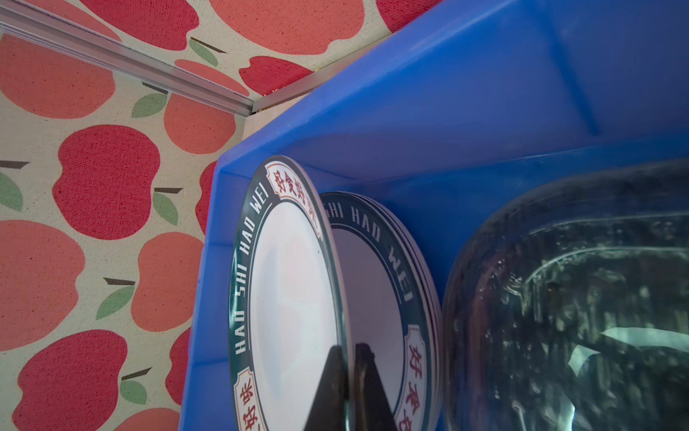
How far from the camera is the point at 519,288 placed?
4.31 inches

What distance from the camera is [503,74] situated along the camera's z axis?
3.06 inches

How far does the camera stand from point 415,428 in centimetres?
12.6

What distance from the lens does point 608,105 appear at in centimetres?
8.5

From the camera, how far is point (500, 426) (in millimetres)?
110

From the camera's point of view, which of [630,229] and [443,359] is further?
[443,359]

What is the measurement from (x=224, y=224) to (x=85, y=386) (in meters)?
0.510

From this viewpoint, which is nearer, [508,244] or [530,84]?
[530,84]

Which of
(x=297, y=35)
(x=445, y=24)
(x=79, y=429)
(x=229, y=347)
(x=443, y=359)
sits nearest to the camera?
(x=445, y=24)

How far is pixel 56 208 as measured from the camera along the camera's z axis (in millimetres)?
435

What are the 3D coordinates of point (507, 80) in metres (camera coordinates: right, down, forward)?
(0.050, -0.039, 0.080)

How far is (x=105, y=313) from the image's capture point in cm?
49.3

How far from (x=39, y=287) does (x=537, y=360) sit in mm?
655

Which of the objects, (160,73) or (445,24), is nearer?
(445,24)

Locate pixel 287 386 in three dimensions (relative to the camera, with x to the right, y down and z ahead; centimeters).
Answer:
(-3.8, 10.5, 18.0)

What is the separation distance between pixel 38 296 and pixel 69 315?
0.168ft

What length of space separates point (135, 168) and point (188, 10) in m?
0.306

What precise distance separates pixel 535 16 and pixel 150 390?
29.89 inches

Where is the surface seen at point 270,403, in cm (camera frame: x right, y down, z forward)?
(-5.0, 11.8, 18.3)

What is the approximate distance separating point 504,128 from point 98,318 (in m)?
0.665

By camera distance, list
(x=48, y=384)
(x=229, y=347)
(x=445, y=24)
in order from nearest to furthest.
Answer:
(x=445, y=24), (x=229, y=347), (x=48, y=384)

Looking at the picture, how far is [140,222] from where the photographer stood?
0.504 meters

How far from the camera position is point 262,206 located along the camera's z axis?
186mm
